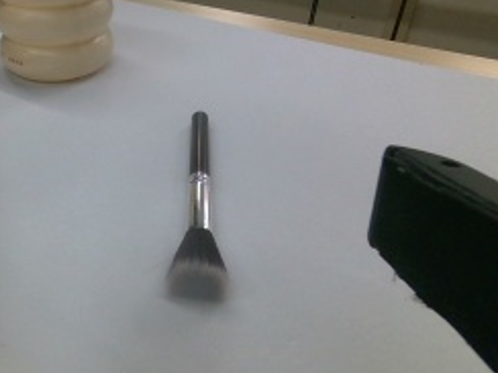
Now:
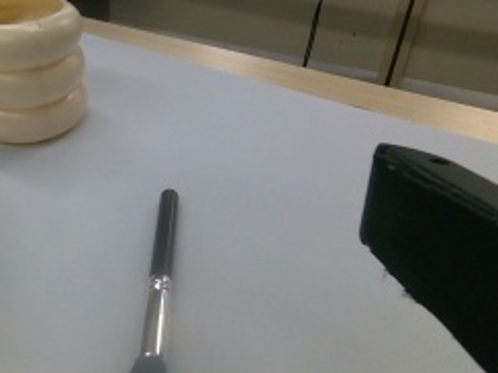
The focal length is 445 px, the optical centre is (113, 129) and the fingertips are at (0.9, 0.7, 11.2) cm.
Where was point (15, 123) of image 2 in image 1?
[48, 60]
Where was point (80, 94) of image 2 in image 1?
[107, 39]
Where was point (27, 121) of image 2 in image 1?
[60, 58]
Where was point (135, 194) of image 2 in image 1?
[166, 119]
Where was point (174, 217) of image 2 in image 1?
[206, 132]
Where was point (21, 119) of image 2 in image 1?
[54, 56]
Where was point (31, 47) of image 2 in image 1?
out of view
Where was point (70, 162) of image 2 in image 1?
[100, 96]
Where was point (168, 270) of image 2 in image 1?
[206, 171]
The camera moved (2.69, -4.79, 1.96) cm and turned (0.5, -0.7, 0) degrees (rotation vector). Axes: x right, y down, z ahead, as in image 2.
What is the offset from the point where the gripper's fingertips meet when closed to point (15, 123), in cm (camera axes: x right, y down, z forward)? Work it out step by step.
Match in image 1: (48, 60)
Lens distortion: small
Corrected for the turn = (48, 60) rotated by (-0.5, 0.7, 0) degrees = (54, 64)
Shift in y = 64 - 123 = -59 px
Pixels from centre = 64 - 129 = -65 px
Depth = (focal length * move down - pixels from centre * move ahead) / shift = (445 * (-4.79) - (-65) * 1.96) / (-59) = (-2131.55 - (-127.4)) / (-59) = -2004.15 / (-59) = 34.0 cm
Right of the camera = (x - centre x) * depth / focal length = (15 - 113) * 34.0 / 445 = -7.5 cm
Down from the camera = (y - centre y) * depth / focal length = (123 - 129) * 34.0 / 445 = -0.5 cm
Offset = (right, down, depth) - fingertips = (-7.5, -0.5, 34.0) - (0.9, 0.7, 11.2) = (-8.4, -1.2, 22.8) cm
Between the fingers? no
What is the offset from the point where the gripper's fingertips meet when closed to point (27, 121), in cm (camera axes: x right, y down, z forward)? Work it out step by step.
Match in image 1: (60, 58)
Lens distortion: small
Corrected for the turn = (60, 58) rotated by (-0.5, 0.7, 0) degrees = (66, 62)
Shift in y = 62 - 121 = -59 px
Pixels from centre = 62 - 129 = -67 px
Depth = (focal length * move down - pixels from centre * move ahead) / shift = (445 * (-4.79) - (-67) * 1.96) / (-59) = (-2131.55 - (-131.32)) / (-59) = -2000.23 / (-59) = 33.9 cm
Right of the camera = (x - centre x) * depth / focal length = (27 - 113) * 33.9 / 445 = -6.6 cm
Down from the camera = (y - centre y) * depth / focal length = (121 - 129) * 33.9 / 445 = -0.6 cm
Offset = (right, down, depth) - fingertips = (-6.6, -0.6, 33.9) - (0.9, 0.7, 11.2) = (-7.5, -1.3, 22.7) cm
Between the fingers? no
